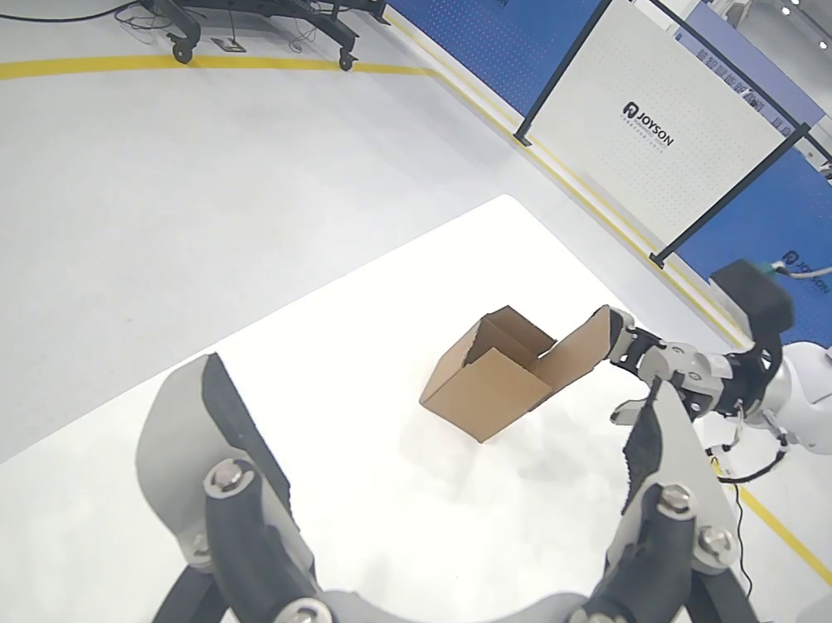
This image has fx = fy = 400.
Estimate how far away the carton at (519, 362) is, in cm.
39.6
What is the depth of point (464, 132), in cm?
255.7
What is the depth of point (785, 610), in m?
1.546
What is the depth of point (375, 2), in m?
2.987
